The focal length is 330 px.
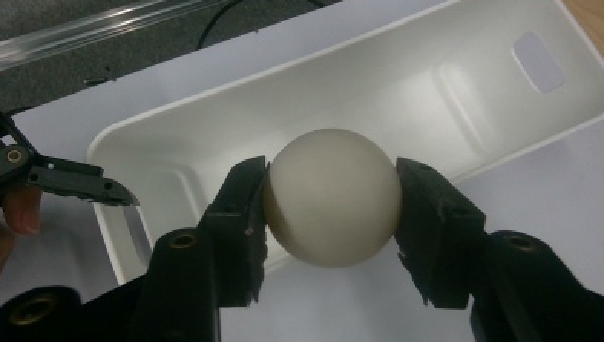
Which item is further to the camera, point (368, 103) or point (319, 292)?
point (368, 103)

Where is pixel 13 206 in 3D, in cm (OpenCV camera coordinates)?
(-13.6, 1.7, 15.3)

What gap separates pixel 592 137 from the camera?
0.28 m

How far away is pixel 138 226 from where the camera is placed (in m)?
0.21

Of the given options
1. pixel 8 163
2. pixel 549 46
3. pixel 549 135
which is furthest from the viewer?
pixel 549 46

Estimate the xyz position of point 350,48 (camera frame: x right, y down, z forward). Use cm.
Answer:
(2.7, -7.0, 18.9)

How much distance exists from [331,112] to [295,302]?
148 mm

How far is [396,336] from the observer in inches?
9.47

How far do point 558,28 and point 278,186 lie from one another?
0.21 metres

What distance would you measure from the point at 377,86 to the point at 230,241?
226 mm

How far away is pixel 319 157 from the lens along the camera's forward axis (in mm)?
95

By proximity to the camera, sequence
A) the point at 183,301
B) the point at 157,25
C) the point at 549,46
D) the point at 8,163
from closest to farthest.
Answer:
the point at 183,301
the point at 8,163
the point at 549,46
the point at 157,25

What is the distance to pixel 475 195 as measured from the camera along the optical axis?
0.27 metres

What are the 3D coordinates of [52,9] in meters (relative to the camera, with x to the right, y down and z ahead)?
(-0.825, -0.534, 1.076)

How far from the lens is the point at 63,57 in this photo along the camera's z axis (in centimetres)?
103.7

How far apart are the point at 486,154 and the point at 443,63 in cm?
8.3

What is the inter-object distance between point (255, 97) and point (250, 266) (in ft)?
0.45

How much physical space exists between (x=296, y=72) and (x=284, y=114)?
0.188 feet

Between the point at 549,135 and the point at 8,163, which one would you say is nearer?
the point at 8,163

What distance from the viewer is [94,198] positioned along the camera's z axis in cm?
14.7

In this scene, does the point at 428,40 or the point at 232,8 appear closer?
the point at 428,40

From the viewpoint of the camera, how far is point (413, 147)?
27.1 centimetres

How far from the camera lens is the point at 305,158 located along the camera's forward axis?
0.10 meters
